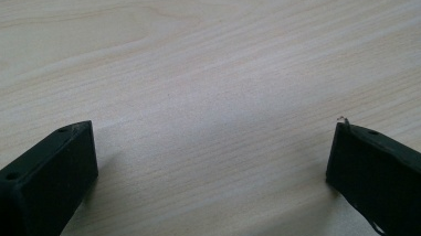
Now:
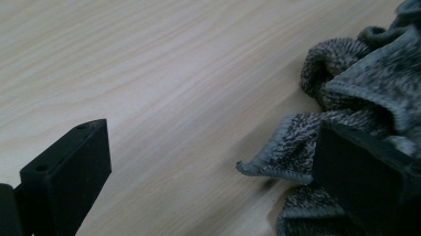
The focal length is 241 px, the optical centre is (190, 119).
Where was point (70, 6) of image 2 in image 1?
out of view
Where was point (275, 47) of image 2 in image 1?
out of view
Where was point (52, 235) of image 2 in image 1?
on the gripper
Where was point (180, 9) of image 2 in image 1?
out of view
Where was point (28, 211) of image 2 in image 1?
on the gripper
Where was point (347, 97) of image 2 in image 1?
out of view
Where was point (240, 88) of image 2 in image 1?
out of view
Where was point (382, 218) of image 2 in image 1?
on the gripper
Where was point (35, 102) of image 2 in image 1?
out of view
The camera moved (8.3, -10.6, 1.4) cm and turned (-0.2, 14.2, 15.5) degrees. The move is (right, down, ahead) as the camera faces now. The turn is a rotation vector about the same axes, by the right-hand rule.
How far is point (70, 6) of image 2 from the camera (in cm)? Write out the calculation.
Same point in image 1: out of view, so can't triangulate
Estimated depth ≈ 19.4 cm
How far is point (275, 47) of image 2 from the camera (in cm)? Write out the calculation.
Same point in image 1: out of view, so can't triangulate
Estimated depth ≈ 19.3 cm
